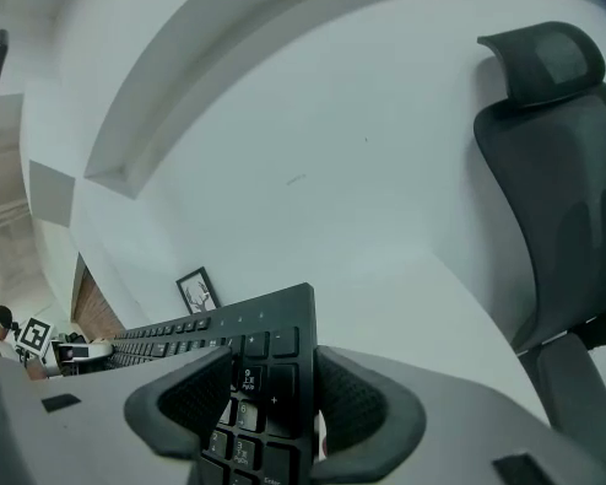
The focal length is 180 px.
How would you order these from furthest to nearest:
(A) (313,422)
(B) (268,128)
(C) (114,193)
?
(C) (114,193) > (B) (268,128) > (A) (313,422)

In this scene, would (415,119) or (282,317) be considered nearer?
(282,317)

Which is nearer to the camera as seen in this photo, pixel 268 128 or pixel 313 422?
pixel 313 422

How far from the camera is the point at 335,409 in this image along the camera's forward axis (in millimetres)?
76

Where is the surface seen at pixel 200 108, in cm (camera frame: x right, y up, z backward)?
(-26.3, 36.8, -39.3)

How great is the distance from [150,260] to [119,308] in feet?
0.93

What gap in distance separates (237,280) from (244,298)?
0.227 feet

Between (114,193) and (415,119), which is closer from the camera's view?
(415,119)

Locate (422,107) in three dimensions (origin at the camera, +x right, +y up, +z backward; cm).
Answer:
(25.4, 27.8, -31.0)

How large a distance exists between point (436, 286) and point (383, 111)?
35.2 cm

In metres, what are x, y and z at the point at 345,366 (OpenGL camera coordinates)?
(0.022, -0.059, -0.078)

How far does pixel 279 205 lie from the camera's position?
0.44 meters

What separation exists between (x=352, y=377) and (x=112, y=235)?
755 millimetres

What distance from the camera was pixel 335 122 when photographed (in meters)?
0.36

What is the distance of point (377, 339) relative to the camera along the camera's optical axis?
27.3cm

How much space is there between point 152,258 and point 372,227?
71.9 centimetres

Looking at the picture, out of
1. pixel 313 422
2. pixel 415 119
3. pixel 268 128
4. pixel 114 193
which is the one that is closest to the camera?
pixel 313 422

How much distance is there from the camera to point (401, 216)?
15.45 inches

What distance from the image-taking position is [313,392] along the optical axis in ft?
0.27

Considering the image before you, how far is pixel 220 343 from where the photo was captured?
110mm

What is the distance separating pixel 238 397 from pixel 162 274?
2.174 ft

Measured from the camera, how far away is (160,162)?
0.47 m

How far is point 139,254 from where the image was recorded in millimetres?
499
